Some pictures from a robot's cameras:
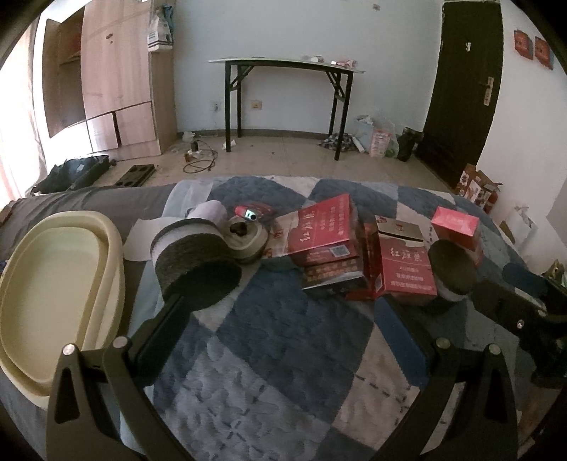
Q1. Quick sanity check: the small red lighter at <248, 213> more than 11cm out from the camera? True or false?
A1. True

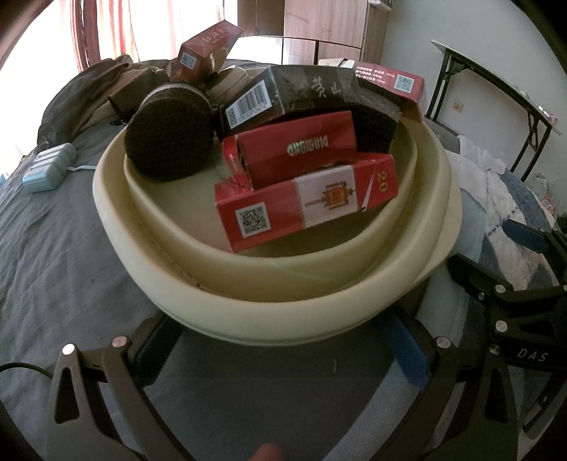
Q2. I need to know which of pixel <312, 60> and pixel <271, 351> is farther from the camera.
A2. pixel <312, 60>

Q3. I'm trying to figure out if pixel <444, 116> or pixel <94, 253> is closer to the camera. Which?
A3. pixel <94, 253>

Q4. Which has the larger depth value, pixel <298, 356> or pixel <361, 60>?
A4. pixel <361, 60>

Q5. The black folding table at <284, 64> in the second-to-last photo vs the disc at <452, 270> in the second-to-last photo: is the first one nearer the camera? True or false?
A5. False

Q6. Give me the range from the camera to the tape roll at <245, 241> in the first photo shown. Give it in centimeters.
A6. 19.9

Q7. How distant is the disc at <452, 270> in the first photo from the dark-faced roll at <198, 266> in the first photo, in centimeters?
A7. 21.9

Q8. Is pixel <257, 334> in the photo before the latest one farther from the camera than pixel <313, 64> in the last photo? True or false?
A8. False

